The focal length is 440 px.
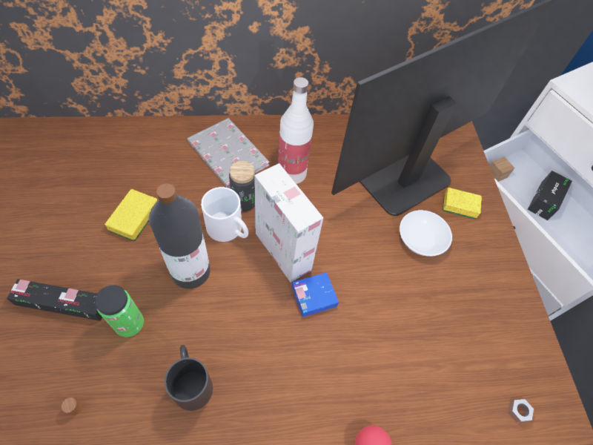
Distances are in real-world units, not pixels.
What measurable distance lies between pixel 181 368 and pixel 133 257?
0.301m

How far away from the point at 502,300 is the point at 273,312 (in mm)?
527

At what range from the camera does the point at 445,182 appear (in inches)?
46.34

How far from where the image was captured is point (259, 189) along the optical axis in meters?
0.889

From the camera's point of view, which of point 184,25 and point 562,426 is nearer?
point 562,426

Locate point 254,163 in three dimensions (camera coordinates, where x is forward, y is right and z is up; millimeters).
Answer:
(1160, -110, 154)

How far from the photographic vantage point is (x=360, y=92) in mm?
746

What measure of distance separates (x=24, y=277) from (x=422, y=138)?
93.4 cm

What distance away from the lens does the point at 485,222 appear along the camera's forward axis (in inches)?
44.52

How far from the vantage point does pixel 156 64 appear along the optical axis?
1.096 meters

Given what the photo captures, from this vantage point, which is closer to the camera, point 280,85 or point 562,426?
point 562,426

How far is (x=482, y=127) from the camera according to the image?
224.6 cm

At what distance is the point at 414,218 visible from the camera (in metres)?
1.098

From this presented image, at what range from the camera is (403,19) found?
1.047m

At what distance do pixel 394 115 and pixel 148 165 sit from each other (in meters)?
0.643

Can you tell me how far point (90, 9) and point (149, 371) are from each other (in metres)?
0.780

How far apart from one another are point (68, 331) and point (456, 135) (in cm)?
111.3

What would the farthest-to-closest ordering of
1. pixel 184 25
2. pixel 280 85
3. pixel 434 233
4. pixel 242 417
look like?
1. pixel 280 85
2. pixel 434 233
3. pixel 184 25
4. pixel 242 417

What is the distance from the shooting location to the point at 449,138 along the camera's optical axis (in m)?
1.276

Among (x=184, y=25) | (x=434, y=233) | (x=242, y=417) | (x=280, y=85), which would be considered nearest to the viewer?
(x=242, y=417)

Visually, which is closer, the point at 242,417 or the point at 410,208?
the point at 242,417

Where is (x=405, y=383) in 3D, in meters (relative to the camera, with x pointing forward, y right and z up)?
(0.906, 0.224, -0.330)

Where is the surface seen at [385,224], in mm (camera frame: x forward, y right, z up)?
(1106, 221, -5)
